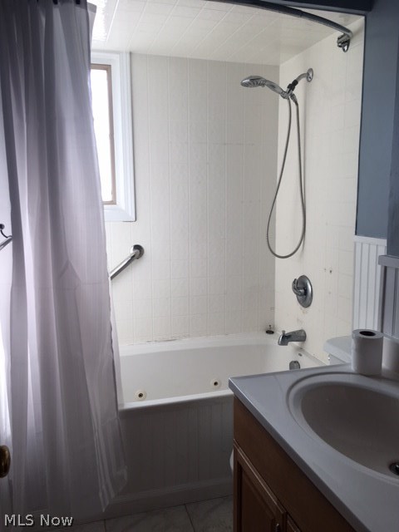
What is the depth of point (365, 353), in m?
1.224
